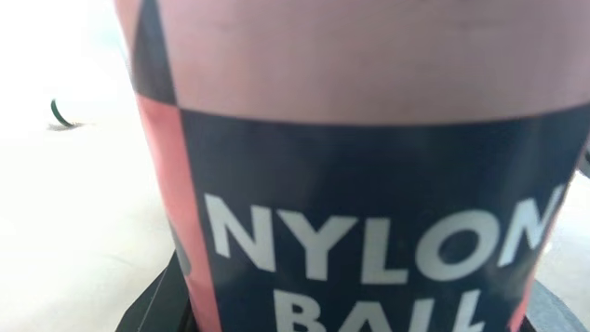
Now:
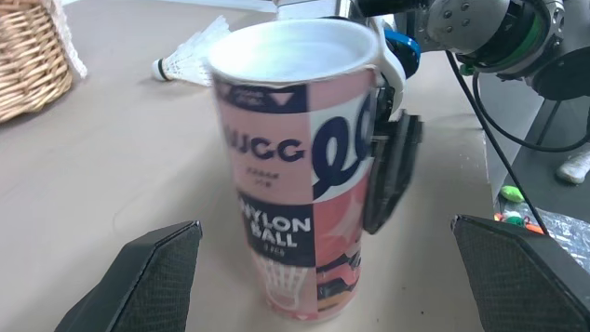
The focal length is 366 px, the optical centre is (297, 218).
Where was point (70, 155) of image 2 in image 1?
out of view
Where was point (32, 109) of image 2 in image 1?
out of view
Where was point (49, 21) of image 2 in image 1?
out of view
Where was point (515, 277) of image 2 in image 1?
on the gripper
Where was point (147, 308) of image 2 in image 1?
on the gripper
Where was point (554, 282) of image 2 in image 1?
on the gripper
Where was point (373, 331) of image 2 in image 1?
out of view
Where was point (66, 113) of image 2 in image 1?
out of view
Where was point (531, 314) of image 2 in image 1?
on the gripper
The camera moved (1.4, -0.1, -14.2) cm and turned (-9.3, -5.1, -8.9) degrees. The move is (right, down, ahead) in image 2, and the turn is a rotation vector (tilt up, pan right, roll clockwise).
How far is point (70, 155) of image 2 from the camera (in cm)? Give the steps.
Match in image 1: out of view, so can't triangulate
Depth ≈ 34.2 cm
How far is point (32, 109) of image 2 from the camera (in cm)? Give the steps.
Match in image 1: out of view, so can't triangulate
Depth ≈ 37.8 cm
